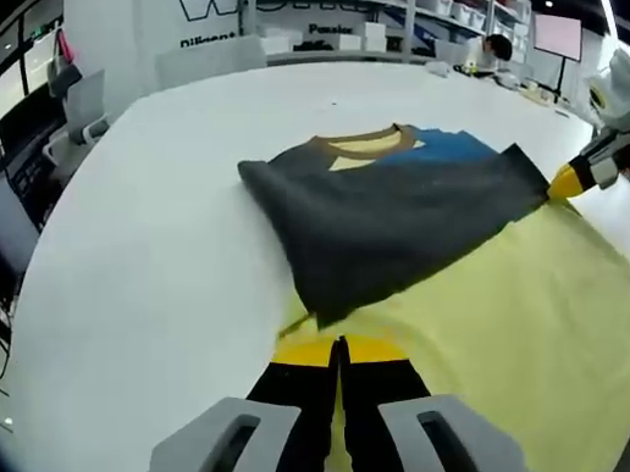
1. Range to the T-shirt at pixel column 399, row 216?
18.5cm
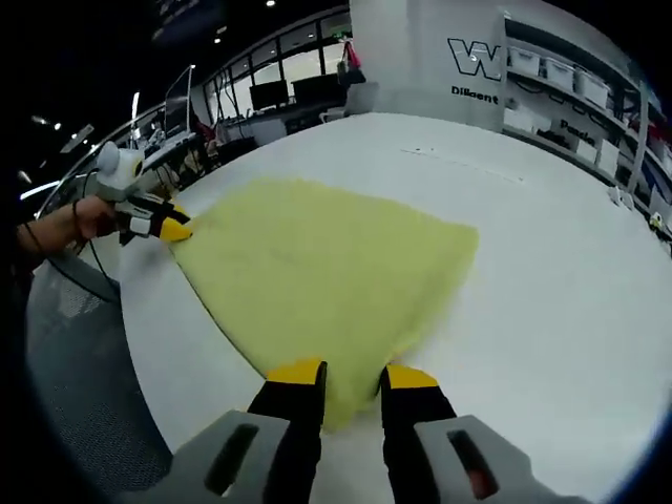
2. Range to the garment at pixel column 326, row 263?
19.5cm
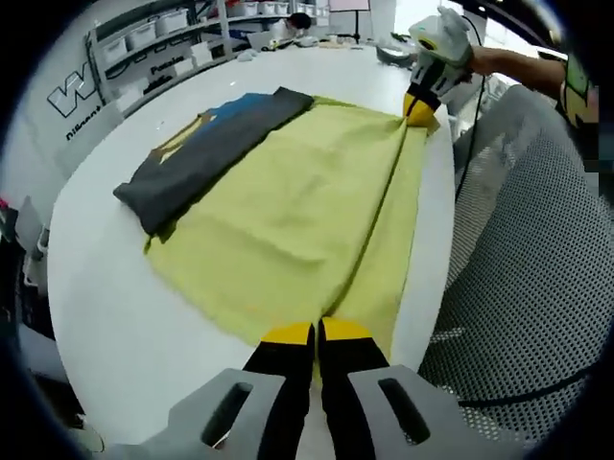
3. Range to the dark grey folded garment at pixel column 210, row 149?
23.3cm
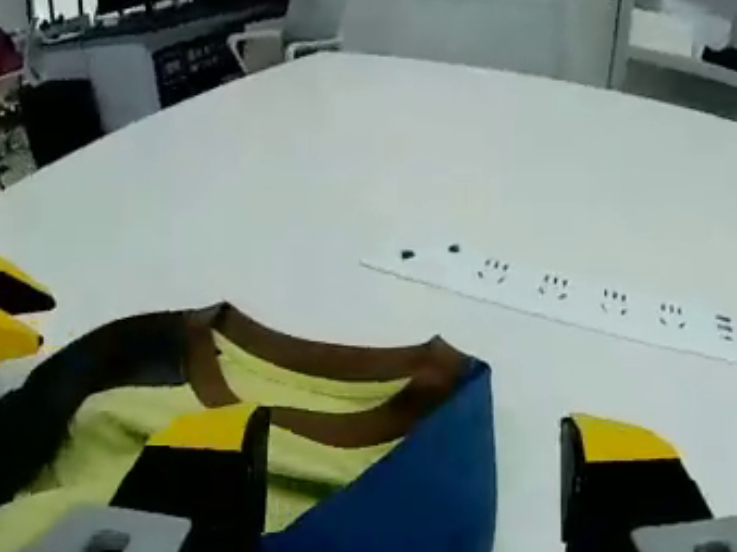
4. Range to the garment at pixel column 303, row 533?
14.7cm
